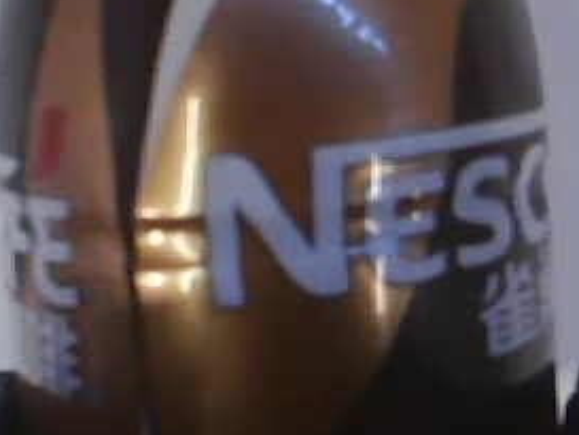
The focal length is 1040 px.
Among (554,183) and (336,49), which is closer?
(336,49)

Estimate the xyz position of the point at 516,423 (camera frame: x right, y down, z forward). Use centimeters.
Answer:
(2.1, 1.9, 9.7)

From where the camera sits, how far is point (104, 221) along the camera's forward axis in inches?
3.55

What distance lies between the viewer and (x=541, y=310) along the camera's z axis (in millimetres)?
100

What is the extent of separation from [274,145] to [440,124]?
0.014m

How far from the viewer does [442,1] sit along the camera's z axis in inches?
3.49

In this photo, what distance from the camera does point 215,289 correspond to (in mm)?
87

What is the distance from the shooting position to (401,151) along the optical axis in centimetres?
8.7

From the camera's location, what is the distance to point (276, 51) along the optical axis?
85 millimetres

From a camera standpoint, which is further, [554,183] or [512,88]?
[554,183]

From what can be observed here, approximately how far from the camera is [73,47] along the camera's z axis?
3.61 inches

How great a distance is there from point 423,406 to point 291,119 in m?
0.027

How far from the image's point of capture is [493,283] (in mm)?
93

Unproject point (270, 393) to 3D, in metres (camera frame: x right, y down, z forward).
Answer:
(-0.002, 0.015, 0.088)

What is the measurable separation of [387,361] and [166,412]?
0.76 inches

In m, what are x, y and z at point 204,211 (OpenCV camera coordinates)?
(-0.007, -0.001, 0.086)

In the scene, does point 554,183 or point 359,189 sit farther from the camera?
point 554,183

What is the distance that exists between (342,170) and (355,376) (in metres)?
0.018

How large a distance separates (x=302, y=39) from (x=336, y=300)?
0.86 inches

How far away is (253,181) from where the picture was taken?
8.6 cm
